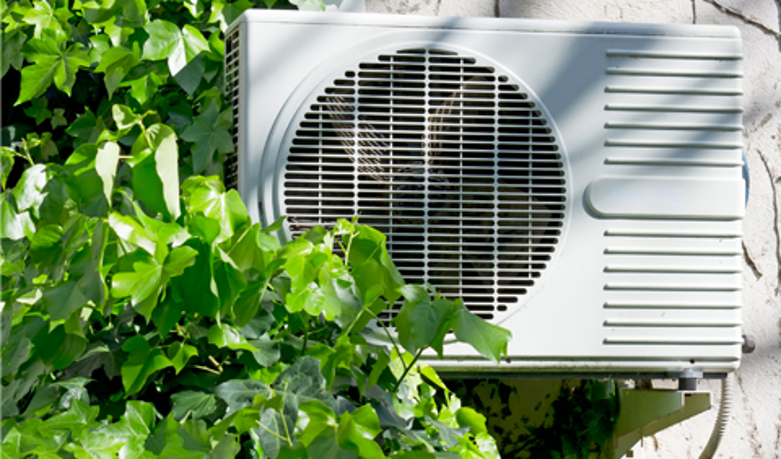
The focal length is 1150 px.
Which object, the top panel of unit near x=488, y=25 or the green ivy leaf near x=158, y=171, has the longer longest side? Comparing the top panel of unit near x=488, y=25 and the green ivy leaf near x=158, y=171, the one that measures more along its longest axis is the top panel of unit.
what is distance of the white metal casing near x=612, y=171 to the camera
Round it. The estimated depth of the white metal casing near x=612, y=171 from the camera is 1.8 meters.
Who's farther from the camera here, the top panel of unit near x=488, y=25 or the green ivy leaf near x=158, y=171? Of the top panel of unit near x=488, y=25 and the green ivy leaf near x=158, y=171, the one farther from the camera is the top panel of unit.
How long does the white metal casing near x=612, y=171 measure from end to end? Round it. Measured end to end, the white metal casing near x=612, y=171 is approximately 0.9 meters.
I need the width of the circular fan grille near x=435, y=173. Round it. Measured across, the circular fan grille near x=435, y=173 comes to 0.4 meters.
